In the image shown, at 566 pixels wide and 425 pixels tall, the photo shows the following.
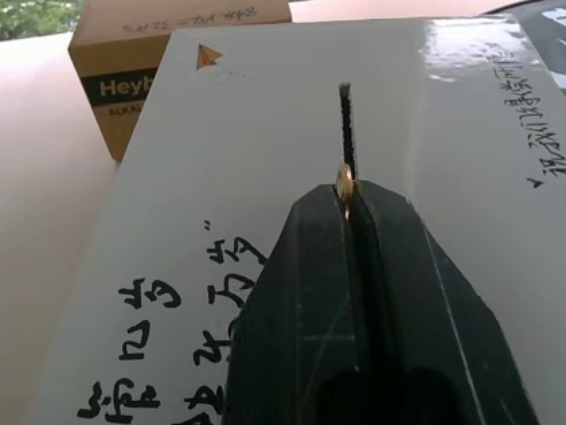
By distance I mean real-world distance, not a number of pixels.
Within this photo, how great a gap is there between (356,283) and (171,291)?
0.038 metres

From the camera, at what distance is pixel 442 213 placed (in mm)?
116

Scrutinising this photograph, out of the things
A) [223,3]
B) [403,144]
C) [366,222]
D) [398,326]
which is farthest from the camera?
[223,3]

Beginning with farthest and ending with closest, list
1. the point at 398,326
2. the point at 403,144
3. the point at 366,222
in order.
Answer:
the point at 403,144 > the point at 366,222 > the point at 398,326

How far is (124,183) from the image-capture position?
0.114m

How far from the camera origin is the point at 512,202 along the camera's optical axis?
0.116 m

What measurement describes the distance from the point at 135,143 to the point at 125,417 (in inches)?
2.38

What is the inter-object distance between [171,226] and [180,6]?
20.5 cm

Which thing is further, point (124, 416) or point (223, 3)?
point (223, 3)

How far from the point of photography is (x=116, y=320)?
92 millimetres

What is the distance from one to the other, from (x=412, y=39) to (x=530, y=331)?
0.319 ft

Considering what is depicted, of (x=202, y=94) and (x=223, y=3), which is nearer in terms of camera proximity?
(x=202, y=94)

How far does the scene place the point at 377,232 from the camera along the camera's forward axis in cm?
7.9

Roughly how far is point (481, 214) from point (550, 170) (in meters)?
0.027

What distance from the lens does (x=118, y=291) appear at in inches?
3.76

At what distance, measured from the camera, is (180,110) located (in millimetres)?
132

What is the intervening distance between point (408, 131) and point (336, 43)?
0.143 feet

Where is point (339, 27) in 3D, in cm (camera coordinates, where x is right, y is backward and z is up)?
(1.8, -16.4, 5.9)

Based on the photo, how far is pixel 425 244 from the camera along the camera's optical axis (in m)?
0.076

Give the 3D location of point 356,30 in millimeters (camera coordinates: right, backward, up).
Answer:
(24, -163, 58)

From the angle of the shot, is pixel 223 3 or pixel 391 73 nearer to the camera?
pixel 391 73

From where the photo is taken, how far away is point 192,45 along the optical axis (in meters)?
0.148

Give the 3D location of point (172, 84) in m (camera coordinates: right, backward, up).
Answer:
(-0.029, -0.139, 0.034)
